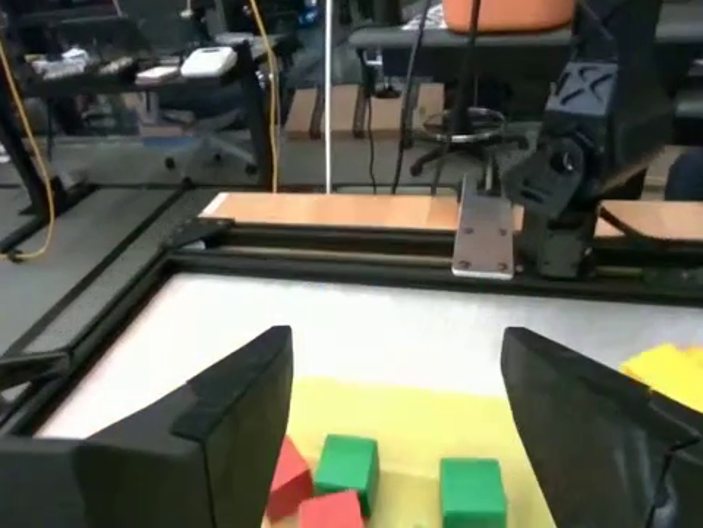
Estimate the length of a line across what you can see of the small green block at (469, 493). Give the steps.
Real size ≈ 3.0 cm
Endpoints: (441, 493), (504, 493)
Apparent size = 504 − 441 = 63 px
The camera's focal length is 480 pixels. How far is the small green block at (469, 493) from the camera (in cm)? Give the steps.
Depth = focal length × real size ÷ apparent size = 480 × 3.0 ÷ 63 = 22.9 cm
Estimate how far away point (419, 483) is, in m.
0.27
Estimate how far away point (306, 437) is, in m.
0.28
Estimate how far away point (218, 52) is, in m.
1.86
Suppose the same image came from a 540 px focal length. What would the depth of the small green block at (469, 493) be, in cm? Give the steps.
Depth = focal length × real size ÷ apparent size = 540 × 3.0 ÷ 63 = 25.7 cm
